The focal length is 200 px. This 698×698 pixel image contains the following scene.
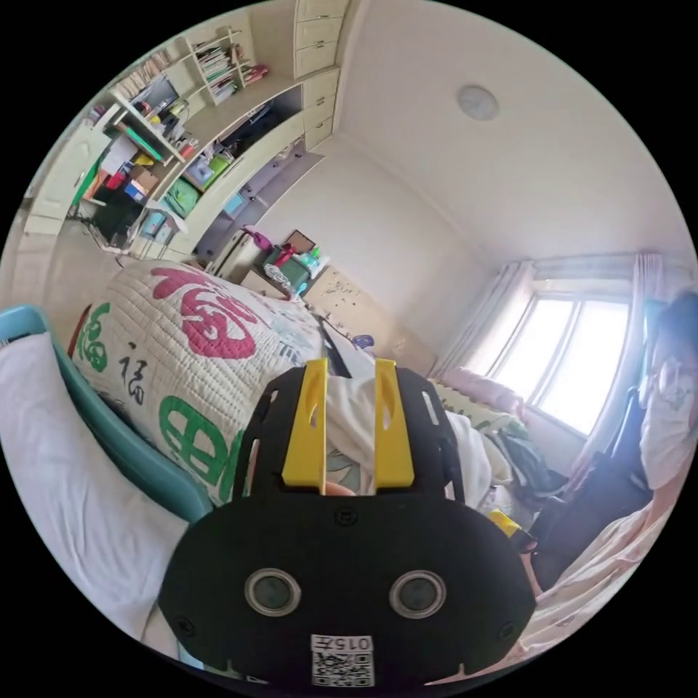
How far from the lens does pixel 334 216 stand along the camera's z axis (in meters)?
2.652

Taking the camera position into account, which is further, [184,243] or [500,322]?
[500,322]

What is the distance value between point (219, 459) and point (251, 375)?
0.404 ft

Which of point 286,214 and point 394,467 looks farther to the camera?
point 286,214

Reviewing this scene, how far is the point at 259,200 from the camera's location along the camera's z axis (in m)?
2.300

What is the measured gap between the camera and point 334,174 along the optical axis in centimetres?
246.4

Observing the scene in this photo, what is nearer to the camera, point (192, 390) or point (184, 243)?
point (192, 390)

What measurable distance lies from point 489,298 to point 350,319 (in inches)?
92.21

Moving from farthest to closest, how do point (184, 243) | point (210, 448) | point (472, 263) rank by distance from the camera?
point (472, 263) > point (184, 243) > point (210, 448)

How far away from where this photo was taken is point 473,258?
10.382ft

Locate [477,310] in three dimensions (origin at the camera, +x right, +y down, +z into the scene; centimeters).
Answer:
(208.1, -77.3, 298.7)

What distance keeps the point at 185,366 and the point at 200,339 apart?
0.044 metres

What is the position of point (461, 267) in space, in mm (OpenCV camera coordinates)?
(1952, -1589, 3164)

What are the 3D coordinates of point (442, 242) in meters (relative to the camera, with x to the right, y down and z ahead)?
(1.555, -1.974, 3.017)

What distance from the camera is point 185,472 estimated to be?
167 millimetres

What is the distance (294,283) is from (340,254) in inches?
36.28

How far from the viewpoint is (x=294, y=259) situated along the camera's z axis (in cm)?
236.0

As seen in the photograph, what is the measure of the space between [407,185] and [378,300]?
2187 millimetres

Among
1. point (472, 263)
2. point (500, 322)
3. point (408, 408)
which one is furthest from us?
point (472, 263)

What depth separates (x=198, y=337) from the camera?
0.728ft

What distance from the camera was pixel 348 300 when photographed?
295.9 centimetres

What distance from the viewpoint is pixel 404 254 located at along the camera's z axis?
2.984 metres

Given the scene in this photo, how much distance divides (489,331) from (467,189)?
7.032 ft
